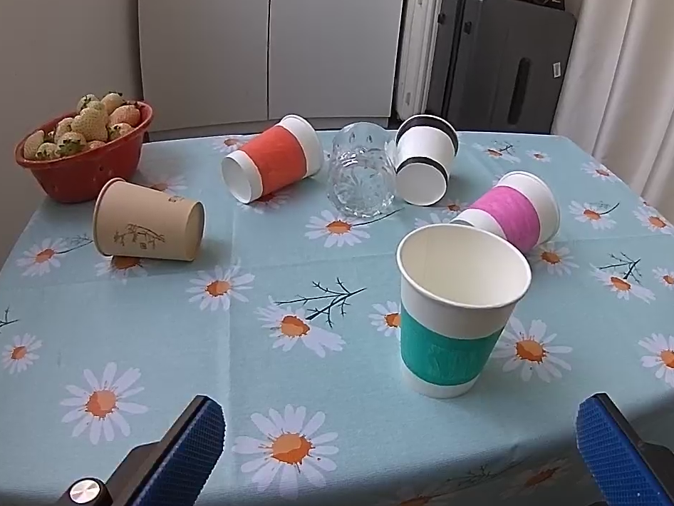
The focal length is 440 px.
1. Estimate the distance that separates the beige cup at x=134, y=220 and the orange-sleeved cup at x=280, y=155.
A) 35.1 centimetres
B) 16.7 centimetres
B
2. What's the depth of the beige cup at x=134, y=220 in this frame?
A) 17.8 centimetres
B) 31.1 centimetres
B
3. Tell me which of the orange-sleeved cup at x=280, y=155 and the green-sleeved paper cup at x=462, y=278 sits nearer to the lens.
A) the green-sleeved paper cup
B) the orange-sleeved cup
A
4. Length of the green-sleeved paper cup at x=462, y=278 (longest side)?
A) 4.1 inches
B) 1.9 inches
A
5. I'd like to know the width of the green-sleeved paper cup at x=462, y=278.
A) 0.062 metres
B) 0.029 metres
A
